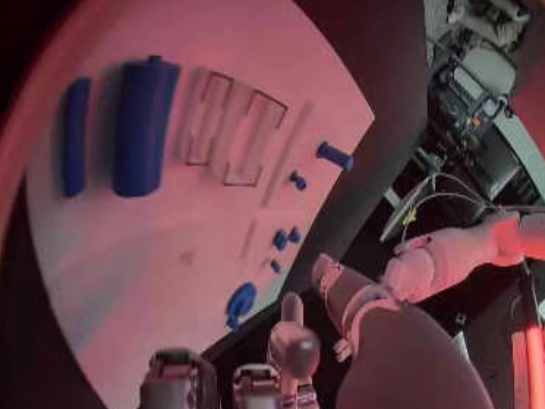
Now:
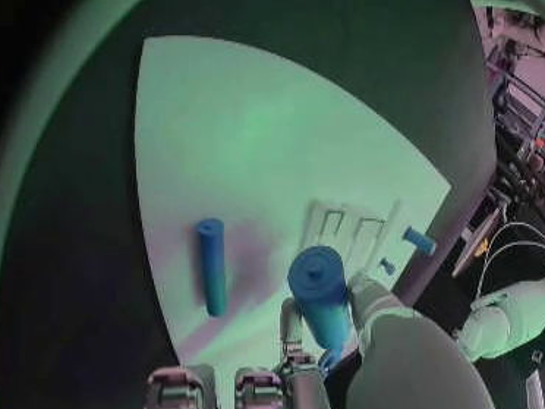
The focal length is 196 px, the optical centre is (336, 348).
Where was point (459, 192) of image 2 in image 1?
[384, 130]
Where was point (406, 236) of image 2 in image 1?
[321, 151]
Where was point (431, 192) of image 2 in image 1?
[352, 114]
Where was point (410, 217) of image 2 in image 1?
[327, 131]
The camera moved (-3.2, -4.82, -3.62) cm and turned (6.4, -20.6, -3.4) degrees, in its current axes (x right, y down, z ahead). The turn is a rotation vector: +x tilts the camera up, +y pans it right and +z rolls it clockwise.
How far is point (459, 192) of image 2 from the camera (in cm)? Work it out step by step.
Match in image 1: (384, 130)
Lens distortion: too large to triangulate
Depth ≈ 31.0 cm
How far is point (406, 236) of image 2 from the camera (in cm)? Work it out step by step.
Match in image 1: (321, 151)
Lens distortion: too large to triangulate
Depth ≈ 24.7 cm
